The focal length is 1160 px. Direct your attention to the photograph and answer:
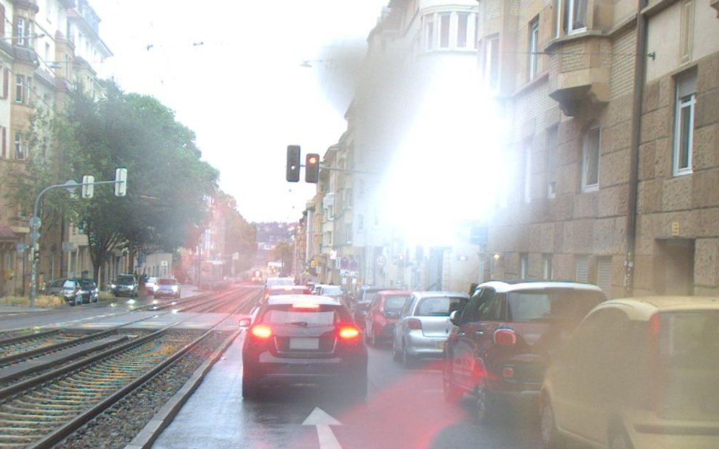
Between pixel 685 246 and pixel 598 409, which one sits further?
pixel 685 246

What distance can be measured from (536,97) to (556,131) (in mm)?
2224

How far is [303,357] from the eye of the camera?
1553cm

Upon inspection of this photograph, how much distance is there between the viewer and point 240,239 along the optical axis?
1575cm

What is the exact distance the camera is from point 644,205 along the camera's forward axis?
23.0 meters

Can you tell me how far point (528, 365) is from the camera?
1335cm

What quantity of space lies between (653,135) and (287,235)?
965 cm

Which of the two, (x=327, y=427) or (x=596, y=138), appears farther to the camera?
(x=596, y=138)

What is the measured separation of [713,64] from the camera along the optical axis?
64.8 ft

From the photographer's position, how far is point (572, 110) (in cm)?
2816

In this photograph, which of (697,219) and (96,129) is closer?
(697,219)

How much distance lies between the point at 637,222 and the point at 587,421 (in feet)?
44.5

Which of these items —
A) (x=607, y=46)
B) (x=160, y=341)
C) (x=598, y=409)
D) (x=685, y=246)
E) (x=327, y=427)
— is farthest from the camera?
(x=160, y=341)

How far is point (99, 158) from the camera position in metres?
76.3

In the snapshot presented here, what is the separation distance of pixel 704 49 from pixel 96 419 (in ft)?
40.2

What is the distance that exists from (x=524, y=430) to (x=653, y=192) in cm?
1028

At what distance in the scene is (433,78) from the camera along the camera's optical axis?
185ft

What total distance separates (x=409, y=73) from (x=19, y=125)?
75.7 ft

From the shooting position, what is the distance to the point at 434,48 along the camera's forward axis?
5636 centimetres

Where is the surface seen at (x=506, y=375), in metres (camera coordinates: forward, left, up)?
(13.51, -1.71, -1.68)

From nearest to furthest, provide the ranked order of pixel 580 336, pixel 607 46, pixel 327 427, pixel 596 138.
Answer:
pixel 580 336 → pixel 327 427 → pixel 607 46 → pixel 596 138

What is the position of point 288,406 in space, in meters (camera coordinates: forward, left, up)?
(15.42, 0.95, -2.31)

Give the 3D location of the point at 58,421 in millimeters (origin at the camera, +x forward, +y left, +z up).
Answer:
(13599, 3567, -2223)
